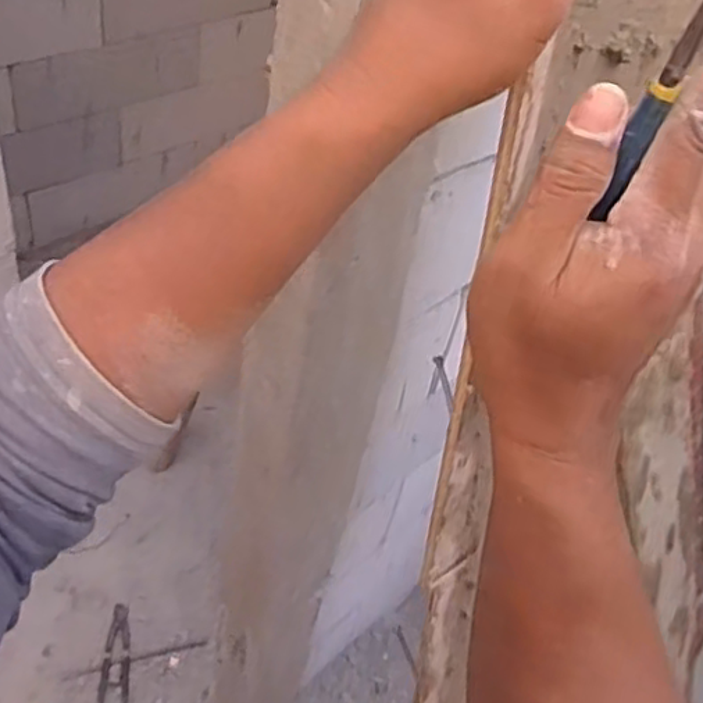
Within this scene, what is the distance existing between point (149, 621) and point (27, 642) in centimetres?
24.1

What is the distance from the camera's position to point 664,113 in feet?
0.888

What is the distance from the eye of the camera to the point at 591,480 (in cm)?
32.3

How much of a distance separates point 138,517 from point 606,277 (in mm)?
1655

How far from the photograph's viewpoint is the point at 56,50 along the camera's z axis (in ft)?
6.464

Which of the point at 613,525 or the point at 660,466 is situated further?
the point at 660,466

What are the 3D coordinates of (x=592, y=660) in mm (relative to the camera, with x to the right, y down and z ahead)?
(98, 125, 342)

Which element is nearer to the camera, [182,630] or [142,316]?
[142,316]

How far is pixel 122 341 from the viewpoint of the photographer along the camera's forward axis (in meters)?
0.310

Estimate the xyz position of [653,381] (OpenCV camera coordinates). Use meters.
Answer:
(0.469, 0.044, 1.275)

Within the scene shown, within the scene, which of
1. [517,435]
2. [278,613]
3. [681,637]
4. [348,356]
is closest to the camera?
[517,435]

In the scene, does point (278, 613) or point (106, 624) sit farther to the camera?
point (106, 624)

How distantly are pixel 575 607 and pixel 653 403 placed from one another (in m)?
1.020

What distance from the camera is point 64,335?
302 millimetres

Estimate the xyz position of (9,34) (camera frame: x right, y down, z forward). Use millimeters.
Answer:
(-842, -780, 1853)

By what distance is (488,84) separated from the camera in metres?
0.287

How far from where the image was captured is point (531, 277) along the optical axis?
28.4 centimetres

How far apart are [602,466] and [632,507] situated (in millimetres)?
1050

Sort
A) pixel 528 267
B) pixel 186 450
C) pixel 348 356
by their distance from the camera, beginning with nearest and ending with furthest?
pixel 528 267
pixel 348 356
pixel 186 450

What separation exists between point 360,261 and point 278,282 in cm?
43.2

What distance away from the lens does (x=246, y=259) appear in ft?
1.020

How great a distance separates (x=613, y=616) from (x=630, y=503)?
3.332 feet

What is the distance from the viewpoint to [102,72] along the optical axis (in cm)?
212.4
